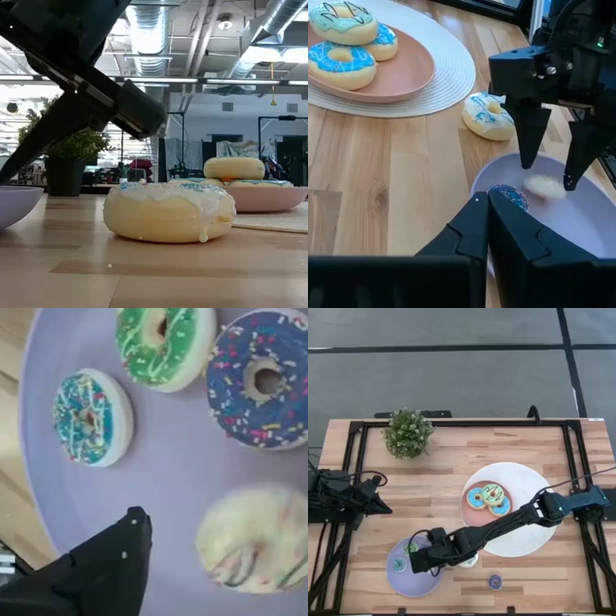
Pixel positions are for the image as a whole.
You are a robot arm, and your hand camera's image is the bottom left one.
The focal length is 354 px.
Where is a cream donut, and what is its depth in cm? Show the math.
Location: (260, 538)
Edges: (257, 484), (264, 593)
Size in pixels = sqrt((264 - 257)**2 + (593 - 484)**2) = 109 px
Actual size ~ 4.2 cm
Depth = focal length * actual size / size in pixels = 354 * 4.2 / 109 = 13.6 cm
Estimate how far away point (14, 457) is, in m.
0.252
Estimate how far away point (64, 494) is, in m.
0.198
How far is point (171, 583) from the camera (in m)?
0.180
